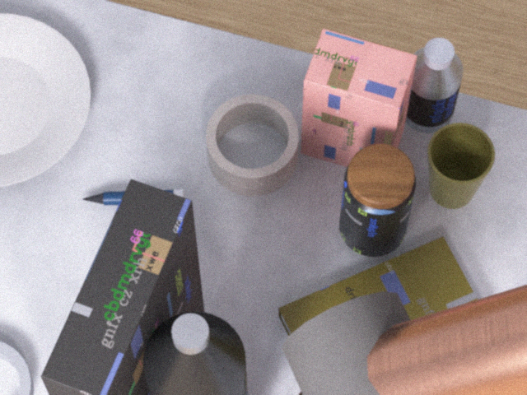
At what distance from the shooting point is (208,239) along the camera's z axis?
1.64 metres

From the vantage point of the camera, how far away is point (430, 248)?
1.61 metres

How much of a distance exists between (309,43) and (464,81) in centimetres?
25.0

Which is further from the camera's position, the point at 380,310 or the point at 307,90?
the point at 307,90

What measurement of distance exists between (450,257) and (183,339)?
0.43 metres

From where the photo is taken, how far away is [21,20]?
1724 millimetres

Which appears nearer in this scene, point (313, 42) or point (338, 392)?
point (338, 392)

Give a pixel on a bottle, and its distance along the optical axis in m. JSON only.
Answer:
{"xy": [195, 357], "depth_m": 1.291}

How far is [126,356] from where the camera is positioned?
130.0cm

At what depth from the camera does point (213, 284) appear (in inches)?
63.88

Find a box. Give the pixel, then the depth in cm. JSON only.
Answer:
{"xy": [354, 97], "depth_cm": 152.4}

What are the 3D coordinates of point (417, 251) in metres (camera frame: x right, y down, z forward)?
(0.157, 0.055, 1.612)

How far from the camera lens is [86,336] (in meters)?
1.30

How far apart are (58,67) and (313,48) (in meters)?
0.84

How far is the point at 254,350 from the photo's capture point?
5.230 feet

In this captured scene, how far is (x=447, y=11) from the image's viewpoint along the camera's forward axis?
8.243 feet

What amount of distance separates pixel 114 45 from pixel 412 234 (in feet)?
1.28

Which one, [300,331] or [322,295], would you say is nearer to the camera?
[300,331]

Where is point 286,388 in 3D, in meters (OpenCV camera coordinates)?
(0.023, 0.191, 1.578)
